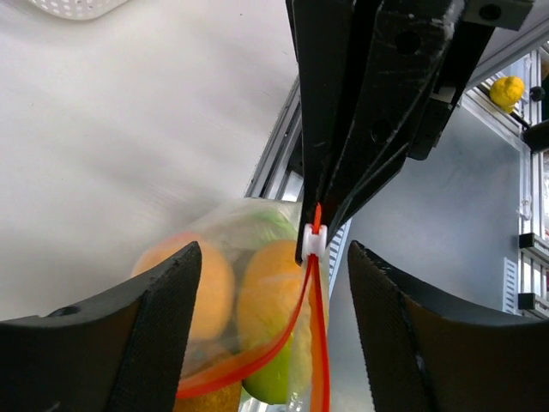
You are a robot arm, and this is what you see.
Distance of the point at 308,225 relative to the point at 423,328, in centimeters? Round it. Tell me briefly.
The point at 308,225 lies at a distance from the point at 423,328 of about 8 centimeters.

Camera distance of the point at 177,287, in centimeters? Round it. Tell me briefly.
Measured from the camera, the point at 177,287 is 12 centimeters away.

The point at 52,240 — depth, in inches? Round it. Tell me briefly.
In camera coordinates, the point at 52,240 has a depth of 13 inches.

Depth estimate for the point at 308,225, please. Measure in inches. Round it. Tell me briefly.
Along the camera's viewing axis, the point at 308,225 is 6 inches out.

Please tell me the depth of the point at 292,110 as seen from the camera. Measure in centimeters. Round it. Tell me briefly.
The distance between the lens and the point at 292,110 is 49 centimeters.

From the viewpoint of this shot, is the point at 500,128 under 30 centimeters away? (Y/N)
N

